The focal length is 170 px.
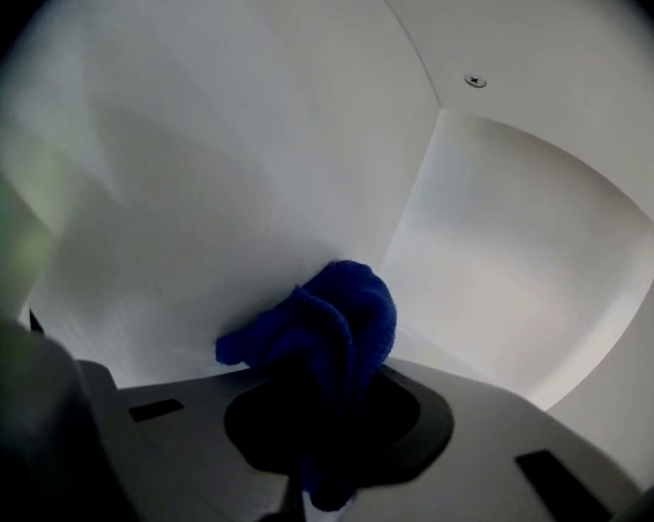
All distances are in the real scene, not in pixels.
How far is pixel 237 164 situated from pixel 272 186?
16 mm

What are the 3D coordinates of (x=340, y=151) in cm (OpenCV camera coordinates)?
(0.6, -5.1, 7.4)

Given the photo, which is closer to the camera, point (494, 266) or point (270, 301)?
point (270, 301)

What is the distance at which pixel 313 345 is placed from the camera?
0.08 meters

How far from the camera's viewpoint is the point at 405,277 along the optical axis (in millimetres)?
175

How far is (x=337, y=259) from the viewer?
0.379 ft

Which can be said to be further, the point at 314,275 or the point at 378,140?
the point at 314,275

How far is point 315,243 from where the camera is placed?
0.307ft

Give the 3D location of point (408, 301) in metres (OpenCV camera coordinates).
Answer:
(0.090, 0.044, 0.176)

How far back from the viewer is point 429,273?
15.9cm

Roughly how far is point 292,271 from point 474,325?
0.18 m

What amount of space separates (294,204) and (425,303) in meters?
0.17

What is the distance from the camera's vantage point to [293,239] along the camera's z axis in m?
0.08

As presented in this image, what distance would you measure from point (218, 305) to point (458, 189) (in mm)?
196

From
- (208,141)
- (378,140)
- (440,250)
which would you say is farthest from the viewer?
(440,250)

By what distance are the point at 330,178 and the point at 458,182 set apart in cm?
13.2

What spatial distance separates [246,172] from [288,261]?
0.04 meters

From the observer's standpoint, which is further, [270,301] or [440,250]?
[440,250]

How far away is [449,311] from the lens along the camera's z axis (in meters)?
0.15

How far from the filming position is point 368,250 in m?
0.14

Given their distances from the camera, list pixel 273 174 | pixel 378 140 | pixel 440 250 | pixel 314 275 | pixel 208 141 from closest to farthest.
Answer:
pixel 208 141, pixel 273 174, pixel 378 140, pixel 314 275, pixel 440 250

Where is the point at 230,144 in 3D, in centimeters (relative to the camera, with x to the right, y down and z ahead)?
(-2.9, -3.4, 4.3)

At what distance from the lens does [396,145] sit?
0.10 metres
